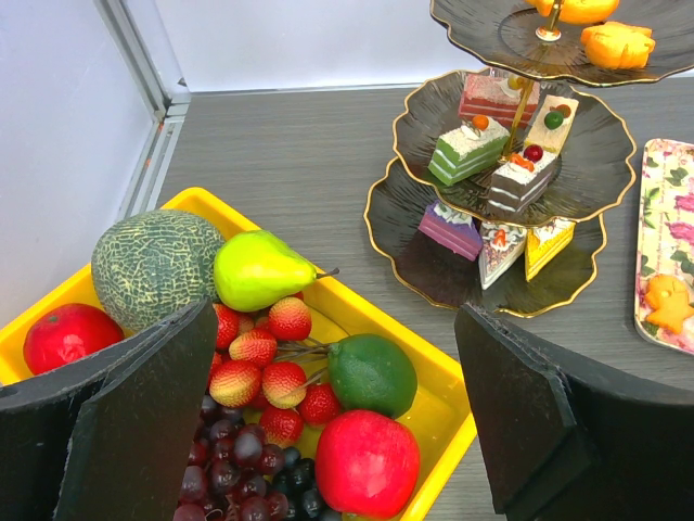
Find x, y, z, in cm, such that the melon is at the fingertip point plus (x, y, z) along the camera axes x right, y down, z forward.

(-15.4, -2.0, 19.4)

